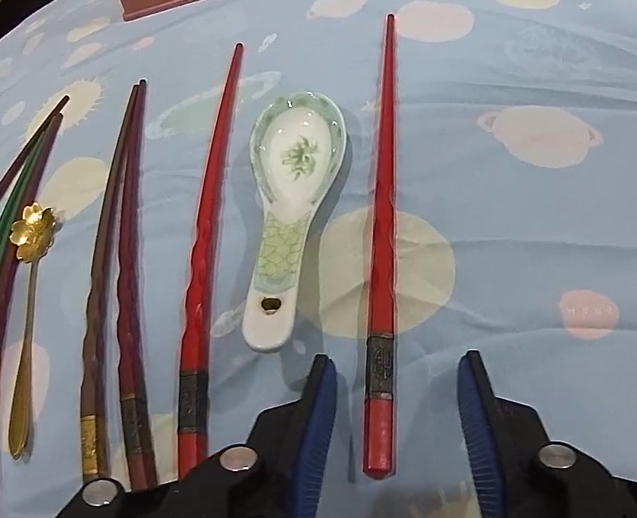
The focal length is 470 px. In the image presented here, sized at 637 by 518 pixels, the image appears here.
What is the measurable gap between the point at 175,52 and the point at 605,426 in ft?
0.996

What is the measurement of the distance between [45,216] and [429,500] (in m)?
0.201

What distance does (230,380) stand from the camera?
0.140 m

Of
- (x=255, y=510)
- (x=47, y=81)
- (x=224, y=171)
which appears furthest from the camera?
(x=47, y=81)

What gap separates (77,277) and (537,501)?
0.183 meters

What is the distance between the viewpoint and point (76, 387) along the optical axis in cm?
15.1

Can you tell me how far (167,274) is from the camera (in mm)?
170

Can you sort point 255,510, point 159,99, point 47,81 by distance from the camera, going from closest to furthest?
point 255,510
point 159,99
point 47,81

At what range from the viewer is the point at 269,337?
11.5 cm

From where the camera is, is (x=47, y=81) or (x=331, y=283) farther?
(x=47, y=81)

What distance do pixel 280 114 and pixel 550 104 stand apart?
0.389ft

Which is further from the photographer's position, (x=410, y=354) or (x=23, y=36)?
(x=23, y=36)

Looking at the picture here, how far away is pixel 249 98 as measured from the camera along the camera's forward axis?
22.4 cm

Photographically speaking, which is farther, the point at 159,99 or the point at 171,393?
the point at 159,99

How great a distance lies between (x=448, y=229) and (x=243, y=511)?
11.5 centimetres

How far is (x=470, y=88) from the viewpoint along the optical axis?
0.648 feet

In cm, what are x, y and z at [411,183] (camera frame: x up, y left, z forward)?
(2.8, -3.4, 17.0)

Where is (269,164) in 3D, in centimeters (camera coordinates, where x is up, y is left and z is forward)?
(3.6, 1.9, 17.9)

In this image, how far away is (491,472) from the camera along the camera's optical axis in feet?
0.242

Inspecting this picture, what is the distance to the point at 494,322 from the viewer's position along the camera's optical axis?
0.432ft

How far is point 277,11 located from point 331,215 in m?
0.189

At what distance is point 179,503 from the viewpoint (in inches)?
2.71

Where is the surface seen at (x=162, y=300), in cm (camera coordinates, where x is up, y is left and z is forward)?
(-1.5, 5.7, 16.4)
